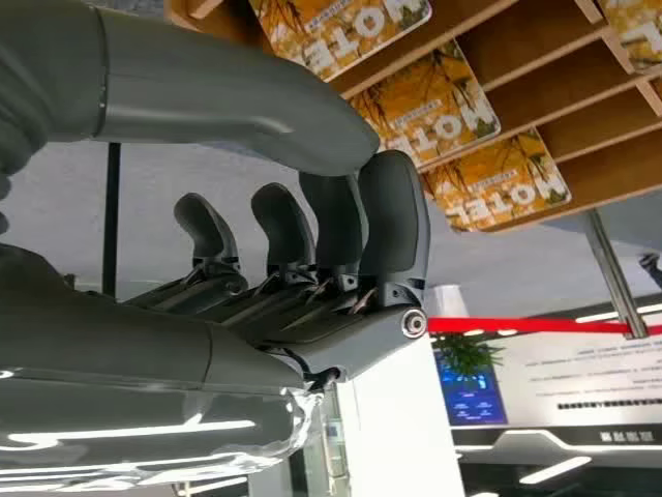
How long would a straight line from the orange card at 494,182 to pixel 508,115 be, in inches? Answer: about 1.4 inches
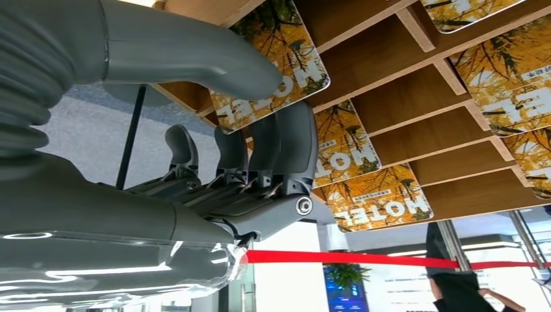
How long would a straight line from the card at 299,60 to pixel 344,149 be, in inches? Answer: about 2.3 inches
